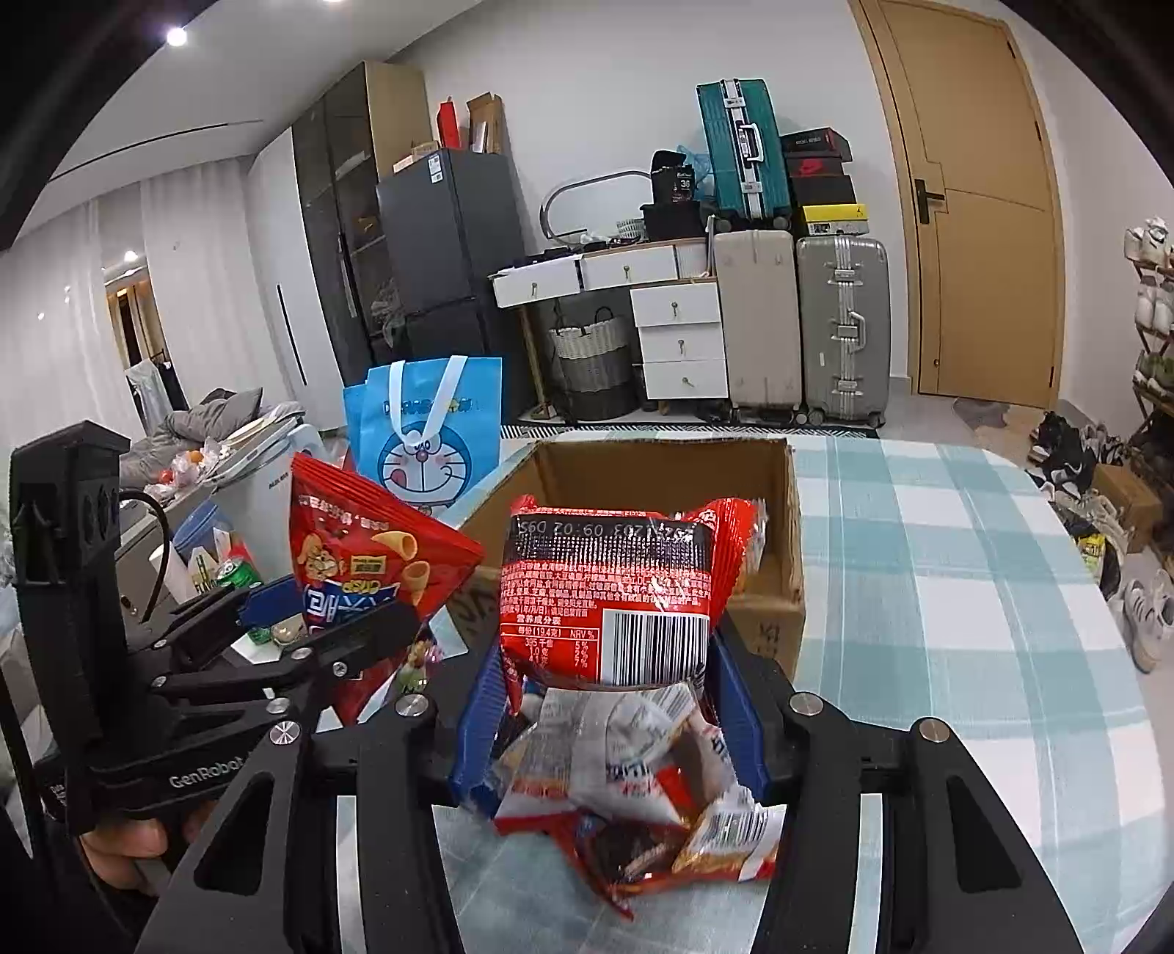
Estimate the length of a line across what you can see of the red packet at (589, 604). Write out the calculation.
Real size ~ 5.3 cm
Edge pixels: (499, 603), (724, 607)
Size in the image = sqrt((724 - 499)**2 + (607 - 603)**2) = 225 px
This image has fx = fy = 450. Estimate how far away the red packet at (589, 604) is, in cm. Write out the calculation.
Distance = focal length * real size / size in the image = 450 * 5.3 / 225 = 10.6 cm
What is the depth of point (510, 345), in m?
2.192
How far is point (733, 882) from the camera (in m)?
0.153
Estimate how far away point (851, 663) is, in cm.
25.3
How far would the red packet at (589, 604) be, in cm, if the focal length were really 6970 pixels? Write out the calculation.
Distance = focal length * real size / size in the image = 6970 * 5.3 / 225 = 164.2 cm
